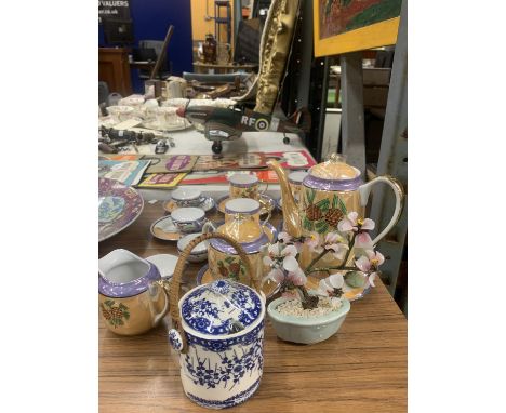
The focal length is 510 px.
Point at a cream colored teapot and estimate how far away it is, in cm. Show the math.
Pixel: (330, 199)
Edge pixels: (282, 207), (402, 189)
Span in pixels = sqrt((402 - 282)**2 + (207 - 189)**2) = 121 px
True span ~ 16.4 cm
Depth = focal length * true span / span in pixels = 510 * 16.4 / 121 = 69.1 cm
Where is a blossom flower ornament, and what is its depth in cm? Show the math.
Pixel: (323, 248)
Edge pixels: (264, 278), (378, 252)
Span in pixels = sqrt((378 - 264)**2 + (278 - 252)**2) = 117 px
True span ~ 13.7 cm
Depth = focal length * true span / span in pixels = 510 * 13.7 / 117 = 59.7 cm
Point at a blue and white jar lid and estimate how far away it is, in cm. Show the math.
Pixel: (221, 309)
Edge pixels: (181, 311), (264, 306)
Span in pixels = sqrt((264 - 181)**2 + (311 - 306)**2) = 83 px
True span ~ 9.0 cm
Depth = focal length * true span / span in pixels = 510 * 9.0 / 83 = 55.3 cm
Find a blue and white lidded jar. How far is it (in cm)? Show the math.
Pixel: (221, 343)
Edge pixels: (217, 408), (224, 279)
Span in pixels = sqrt((224 - 217)**2 + (408 - 279)**2) = 129 px
True span ~ 13.7 cm
Depth = focal length * true span / span in pixels = 510 * 13.7 / 129 = 54.2 cm
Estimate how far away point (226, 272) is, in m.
0.677
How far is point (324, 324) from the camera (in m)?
0.618
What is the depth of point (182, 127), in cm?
165.8
